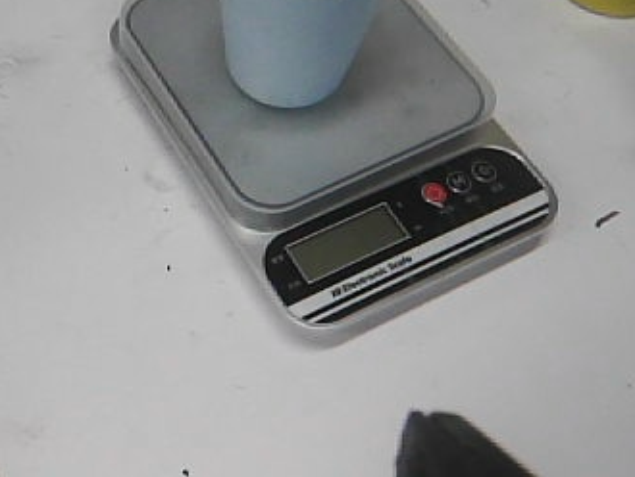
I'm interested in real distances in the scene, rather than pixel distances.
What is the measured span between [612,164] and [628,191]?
0.055 feet

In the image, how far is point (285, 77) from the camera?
0.412 meters

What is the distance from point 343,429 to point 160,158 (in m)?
0.161

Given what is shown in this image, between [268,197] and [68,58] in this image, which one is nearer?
[268,197]

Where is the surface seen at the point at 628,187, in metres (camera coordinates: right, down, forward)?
(0.153, -0.025, 0.492)

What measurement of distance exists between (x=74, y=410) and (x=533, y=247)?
228 mm

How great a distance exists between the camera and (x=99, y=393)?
1.283 ft

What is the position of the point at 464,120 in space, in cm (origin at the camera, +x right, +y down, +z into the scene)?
(6.8, -5.5, 45.3)

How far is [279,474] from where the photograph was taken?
0.385 m

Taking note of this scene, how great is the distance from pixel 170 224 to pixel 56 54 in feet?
0.399

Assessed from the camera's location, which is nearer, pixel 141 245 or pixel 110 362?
pixel 110 362

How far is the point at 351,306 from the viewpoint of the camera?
409 millimetres

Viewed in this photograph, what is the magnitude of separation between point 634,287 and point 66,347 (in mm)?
262

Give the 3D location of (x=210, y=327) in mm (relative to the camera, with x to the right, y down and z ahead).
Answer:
(-47, 40, 415)

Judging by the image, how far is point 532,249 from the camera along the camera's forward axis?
46.3 centimetres

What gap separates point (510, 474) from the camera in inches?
3.88

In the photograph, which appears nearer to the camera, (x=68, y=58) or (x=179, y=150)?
(x=179, y=150)

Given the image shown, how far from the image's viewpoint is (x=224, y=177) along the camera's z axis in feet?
1.358

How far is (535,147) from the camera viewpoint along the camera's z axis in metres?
0.497

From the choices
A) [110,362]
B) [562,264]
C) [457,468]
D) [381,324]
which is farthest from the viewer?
[562,264]

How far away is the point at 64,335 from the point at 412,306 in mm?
157

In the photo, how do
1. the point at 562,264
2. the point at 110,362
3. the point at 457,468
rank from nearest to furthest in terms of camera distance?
the point at 457,468 → the point at 110,362 → the point at 562,264

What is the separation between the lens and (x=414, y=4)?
0.488 metres
